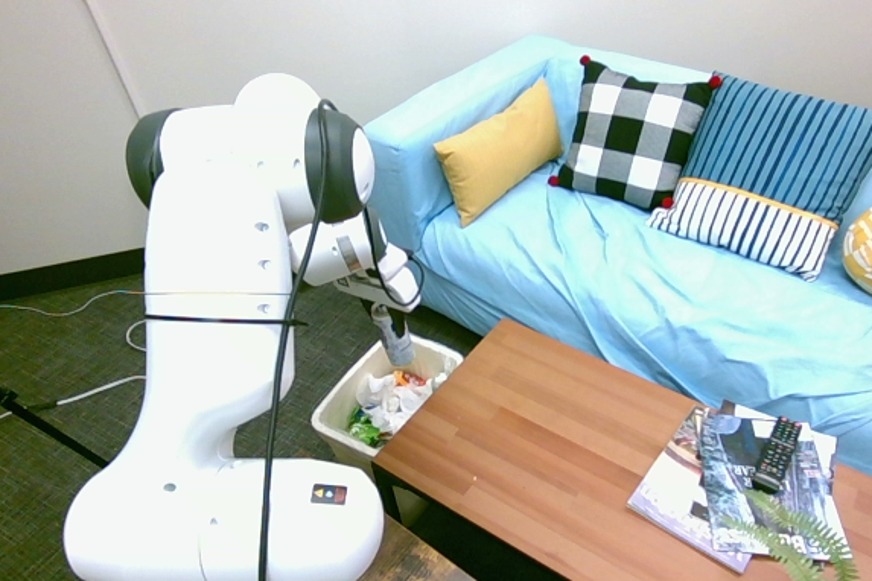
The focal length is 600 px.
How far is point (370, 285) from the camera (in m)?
1.108
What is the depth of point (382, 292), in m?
1.098
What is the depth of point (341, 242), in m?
0.925
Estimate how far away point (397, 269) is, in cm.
105.0
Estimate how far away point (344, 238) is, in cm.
92.1
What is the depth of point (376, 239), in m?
0.934
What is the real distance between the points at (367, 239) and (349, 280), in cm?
22.7
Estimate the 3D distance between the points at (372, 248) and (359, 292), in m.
0.225
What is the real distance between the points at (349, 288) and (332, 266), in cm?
22.9
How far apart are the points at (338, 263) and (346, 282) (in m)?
0.221
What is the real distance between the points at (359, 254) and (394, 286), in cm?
12.7
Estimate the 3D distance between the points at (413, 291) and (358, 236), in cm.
18.3
